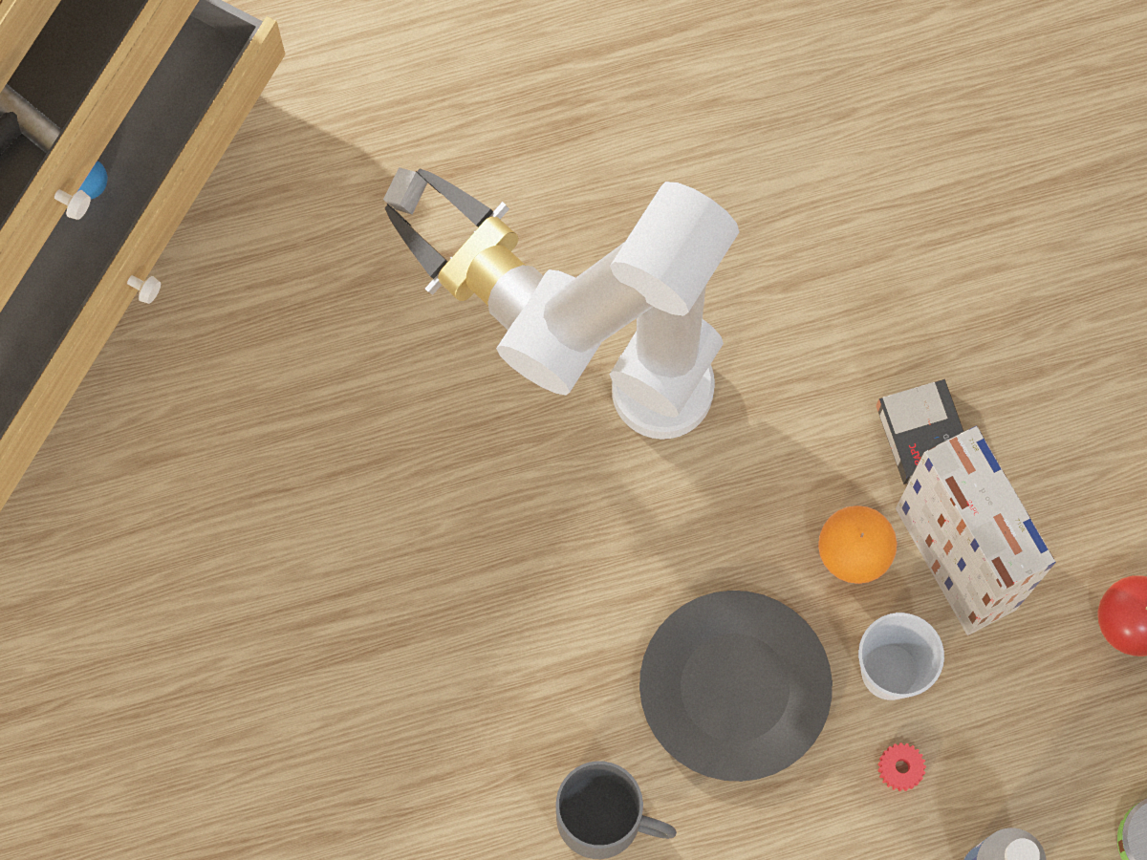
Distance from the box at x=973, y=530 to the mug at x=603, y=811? 0.47 meters
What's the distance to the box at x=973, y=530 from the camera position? 2.44 meters
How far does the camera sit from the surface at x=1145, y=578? 2.60 meters
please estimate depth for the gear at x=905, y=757 2.59 meters
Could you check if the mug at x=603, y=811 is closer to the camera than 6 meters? yes
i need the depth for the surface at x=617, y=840 2.58 meters
